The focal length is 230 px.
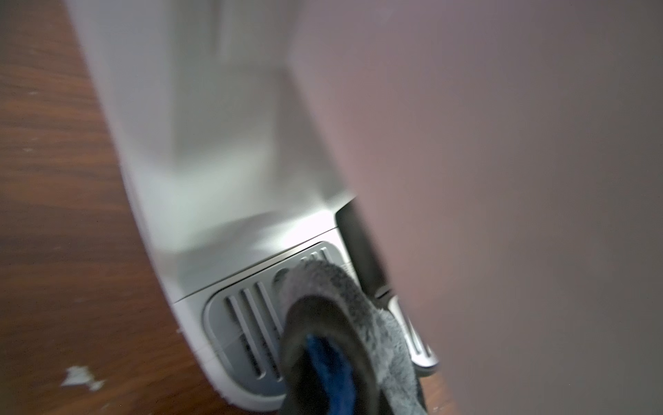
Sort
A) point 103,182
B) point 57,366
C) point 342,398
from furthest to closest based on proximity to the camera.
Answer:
point 103,182, point 57,366, point 342,398

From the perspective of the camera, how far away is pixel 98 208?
0.135 m

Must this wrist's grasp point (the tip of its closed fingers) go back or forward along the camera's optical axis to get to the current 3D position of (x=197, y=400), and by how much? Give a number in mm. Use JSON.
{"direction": "forward", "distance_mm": 39}

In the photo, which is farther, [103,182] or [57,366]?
[103,182]

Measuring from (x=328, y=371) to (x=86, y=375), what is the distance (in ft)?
0.430

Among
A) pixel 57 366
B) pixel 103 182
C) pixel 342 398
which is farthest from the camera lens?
pixel 103 182

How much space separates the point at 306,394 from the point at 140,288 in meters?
0.124

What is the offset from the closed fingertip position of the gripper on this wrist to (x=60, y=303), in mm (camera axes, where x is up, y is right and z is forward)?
(10, -137, 22)

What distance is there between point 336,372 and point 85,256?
0.148 m

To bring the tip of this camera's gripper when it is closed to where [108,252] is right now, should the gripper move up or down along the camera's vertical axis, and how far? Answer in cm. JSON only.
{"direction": "up", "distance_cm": 3.2}

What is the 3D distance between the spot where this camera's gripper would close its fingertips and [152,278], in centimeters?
11.6

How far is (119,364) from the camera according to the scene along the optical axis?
0.400 ft

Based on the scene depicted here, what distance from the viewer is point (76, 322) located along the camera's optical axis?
0.118 meters

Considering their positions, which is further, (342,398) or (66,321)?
(66,321)

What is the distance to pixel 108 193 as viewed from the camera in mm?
139

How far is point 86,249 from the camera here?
0.127 metres

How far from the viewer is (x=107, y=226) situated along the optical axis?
0.441 ft

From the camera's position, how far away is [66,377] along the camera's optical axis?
0.111m

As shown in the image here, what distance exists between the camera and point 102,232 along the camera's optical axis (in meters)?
0.133

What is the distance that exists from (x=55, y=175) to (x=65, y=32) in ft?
0.313

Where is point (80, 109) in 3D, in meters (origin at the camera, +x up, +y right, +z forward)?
(0.063, -0.156, 0.144)

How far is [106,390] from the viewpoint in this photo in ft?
0.383

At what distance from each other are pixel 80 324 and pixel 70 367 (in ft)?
0.059

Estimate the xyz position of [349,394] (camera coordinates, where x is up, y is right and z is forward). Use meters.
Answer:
(-0.048, 0.005, 0.068)

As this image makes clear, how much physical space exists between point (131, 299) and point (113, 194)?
0.060 meters

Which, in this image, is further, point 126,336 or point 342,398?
point 126,336

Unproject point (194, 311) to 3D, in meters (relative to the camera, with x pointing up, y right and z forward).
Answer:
(-0.054, -0.083, 0.141)
